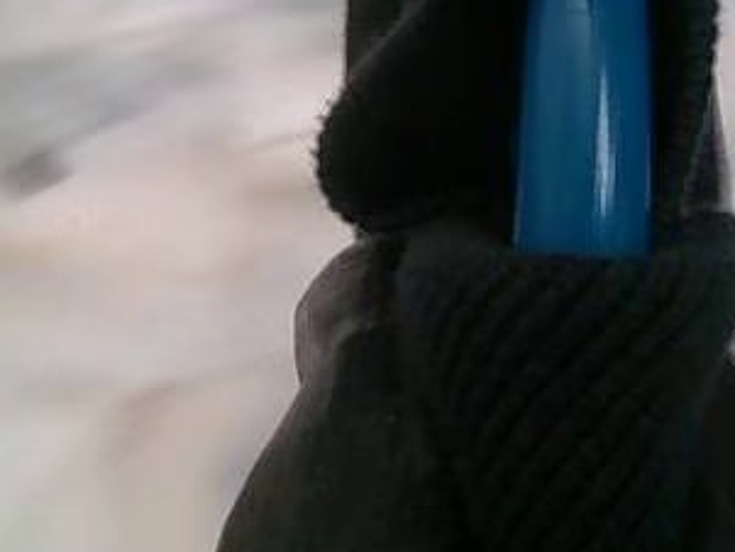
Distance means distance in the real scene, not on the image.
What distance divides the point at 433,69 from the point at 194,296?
765mm

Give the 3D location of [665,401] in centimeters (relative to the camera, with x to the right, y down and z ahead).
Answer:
(1.7, 0.7, 5.7)

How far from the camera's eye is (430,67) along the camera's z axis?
0.249ft

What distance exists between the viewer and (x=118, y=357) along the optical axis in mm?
824

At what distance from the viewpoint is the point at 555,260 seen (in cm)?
5.9

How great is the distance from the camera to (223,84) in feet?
2.889

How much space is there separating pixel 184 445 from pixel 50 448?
11.0 cm

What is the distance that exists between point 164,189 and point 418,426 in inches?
32.18

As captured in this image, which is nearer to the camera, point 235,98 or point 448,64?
point 448,64

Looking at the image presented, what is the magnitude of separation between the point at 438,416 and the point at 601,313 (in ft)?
0.039

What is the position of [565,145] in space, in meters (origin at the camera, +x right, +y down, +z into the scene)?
(0.013, -0.008, 0.064)

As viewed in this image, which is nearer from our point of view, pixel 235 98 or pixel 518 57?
pixel 518 57

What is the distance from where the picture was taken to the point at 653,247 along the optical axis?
0.214 ft

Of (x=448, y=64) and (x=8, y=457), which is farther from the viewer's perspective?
(x=8, y=457)

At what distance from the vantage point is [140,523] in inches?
31.29

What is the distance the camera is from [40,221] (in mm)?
870

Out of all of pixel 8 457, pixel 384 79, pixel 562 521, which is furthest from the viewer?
pixel 8 457

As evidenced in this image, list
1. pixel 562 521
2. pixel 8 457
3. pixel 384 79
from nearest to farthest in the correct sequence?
1. pixel 562 521
2. pixel 384 79
3. pixel 8 457

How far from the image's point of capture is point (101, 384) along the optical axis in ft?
2.693

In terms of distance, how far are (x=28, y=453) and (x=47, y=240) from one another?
0.177m

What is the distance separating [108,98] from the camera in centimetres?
90.0

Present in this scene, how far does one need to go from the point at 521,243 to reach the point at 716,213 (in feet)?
0.048

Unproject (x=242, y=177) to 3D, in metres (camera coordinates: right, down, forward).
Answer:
(-0.104, -0.084, 0.848)
